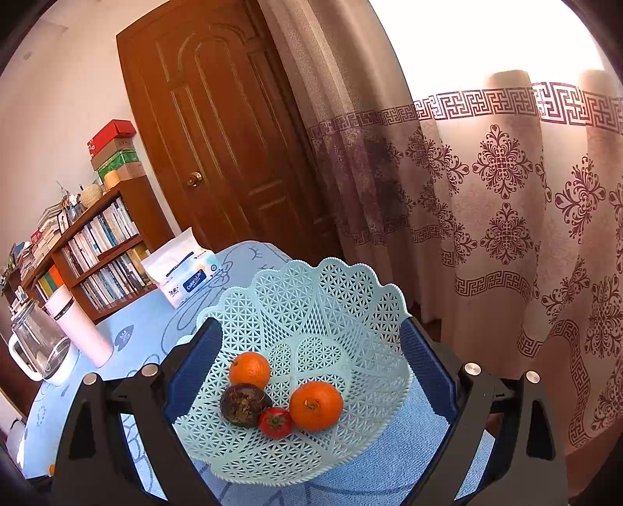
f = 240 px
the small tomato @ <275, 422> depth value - 5.4 in
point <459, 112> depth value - 11.7 in
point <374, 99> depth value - 22.6 in
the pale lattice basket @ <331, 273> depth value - 9.3 in
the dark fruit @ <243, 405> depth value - 5.8 in
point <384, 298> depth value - 7.4 in
